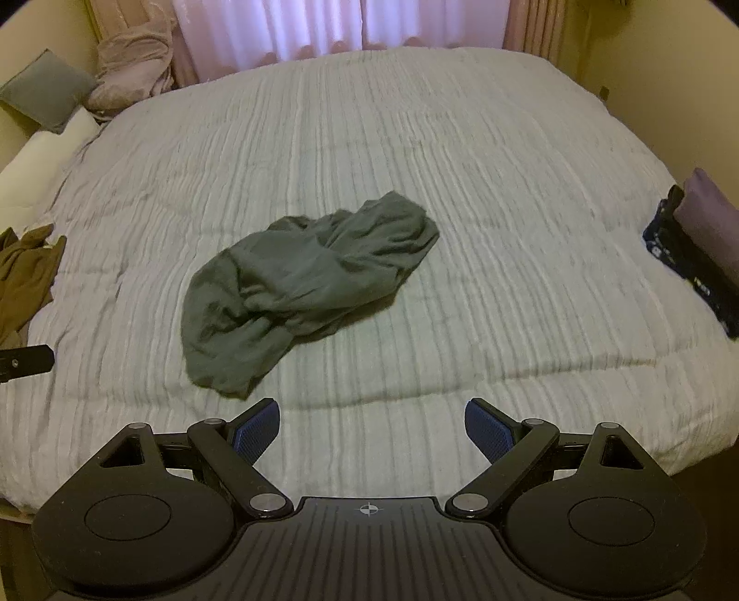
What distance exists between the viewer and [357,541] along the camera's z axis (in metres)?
0.05

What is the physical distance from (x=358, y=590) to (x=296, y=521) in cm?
1.9

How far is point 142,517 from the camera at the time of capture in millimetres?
43

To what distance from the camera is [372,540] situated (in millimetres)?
47

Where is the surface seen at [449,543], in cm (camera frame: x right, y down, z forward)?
(1.5, 3.8, 4.4)

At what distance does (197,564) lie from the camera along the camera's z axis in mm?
36

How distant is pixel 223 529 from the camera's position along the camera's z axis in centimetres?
4.6

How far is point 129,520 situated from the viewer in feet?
0.14

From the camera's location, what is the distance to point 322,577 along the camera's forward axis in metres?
0.04

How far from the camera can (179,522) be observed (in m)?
0.04

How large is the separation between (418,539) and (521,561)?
0.02 meters

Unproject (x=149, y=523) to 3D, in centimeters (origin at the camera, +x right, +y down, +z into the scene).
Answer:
(-3.6, 3.7, 4.2)

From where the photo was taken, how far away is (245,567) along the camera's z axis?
0.127 feet

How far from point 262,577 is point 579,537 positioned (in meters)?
0.05

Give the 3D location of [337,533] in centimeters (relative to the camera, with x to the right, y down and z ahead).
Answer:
(-0.3, 3.7, 4.8)
